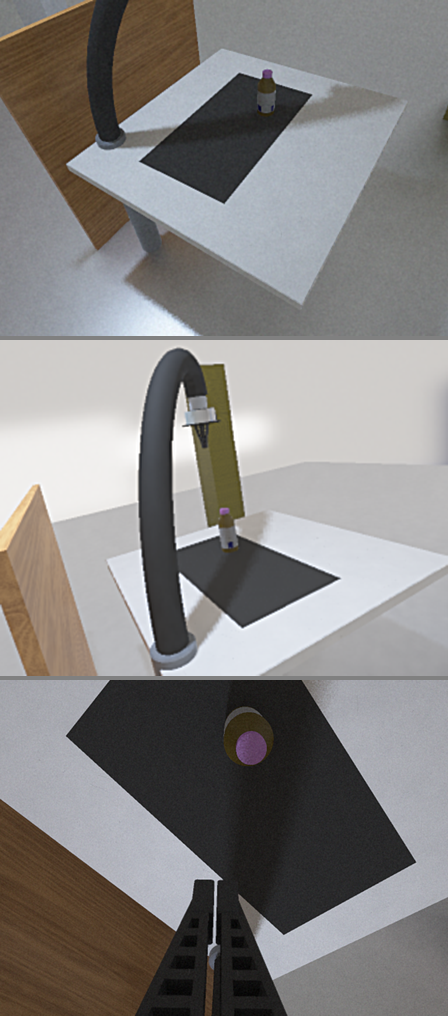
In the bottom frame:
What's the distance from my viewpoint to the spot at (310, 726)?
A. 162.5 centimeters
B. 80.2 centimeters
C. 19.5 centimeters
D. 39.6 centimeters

D

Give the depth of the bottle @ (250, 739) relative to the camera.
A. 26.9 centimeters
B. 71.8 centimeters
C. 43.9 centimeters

A

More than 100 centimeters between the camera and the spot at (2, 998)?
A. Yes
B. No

B

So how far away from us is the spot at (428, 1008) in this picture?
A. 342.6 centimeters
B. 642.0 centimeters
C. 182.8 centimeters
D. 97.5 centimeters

C

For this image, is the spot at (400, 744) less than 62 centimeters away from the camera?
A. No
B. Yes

B

